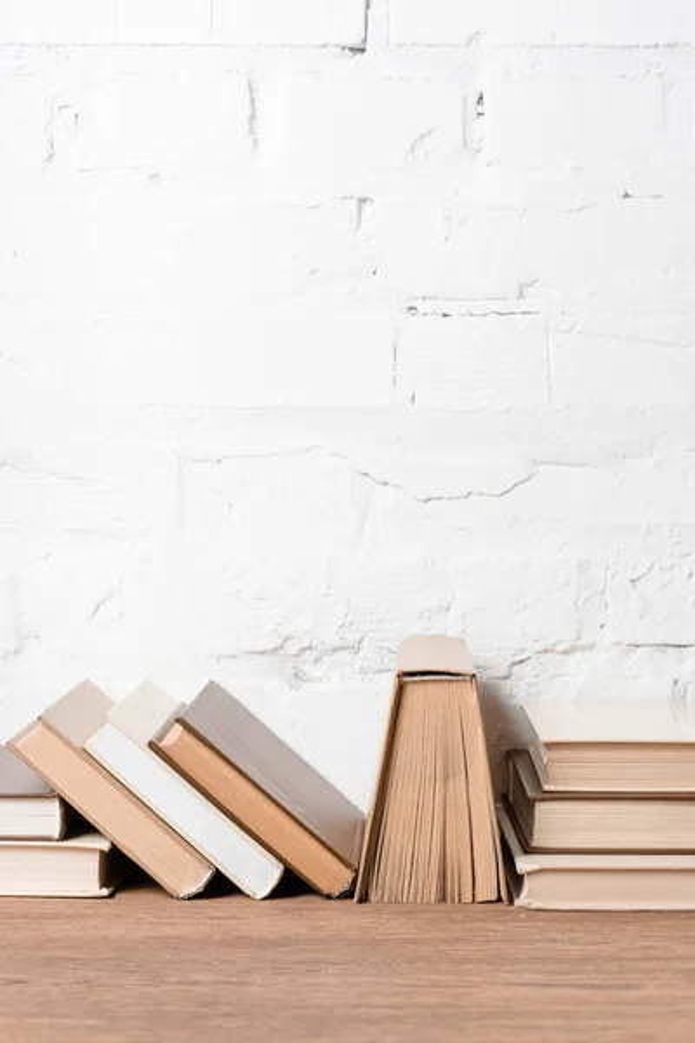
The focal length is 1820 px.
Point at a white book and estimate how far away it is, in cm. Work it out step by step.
Pixel: (178, 791)
Opposite edges: (110, 711), (266, 894)
Span in the image = √((266 − 110)² + (894 − 711)²) = 240 px
Actual span ≈ 18.6 cm
Distance = focal length × actual span ÷ span in the image = 1820 × 18.6 ÷ 240 = 141.1 cm
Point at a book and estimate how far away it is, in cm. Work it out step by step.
Pixel: (433, 786)
Opposite edges: (430, 901), (436, 637)
Span in the image = √((436 − 430)² + (901 − 637)²) = 264 px
Actual span ≈ 20.5 cm
Distance = focal length × actual span ÷ span in the image = 1820 × 20.5 ÷ 264 = 141.3 cm
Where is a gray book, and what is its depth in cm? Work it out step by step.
Pixel: (264, 788)
Opposite edges: (181, 711), (355, 871)
Span in the image = √((355 − 181)² + (871 − 711)²) = 236 px
Actual span ≈ 18.4 cm
Distance = focal length × actual span ÷ span in the image = 1820 × 18.4 ÷ 236 = 141.9 cm
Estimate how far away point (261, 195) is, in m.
1.655
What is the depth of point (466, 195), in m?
1.650
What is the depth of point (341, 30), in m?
1.654
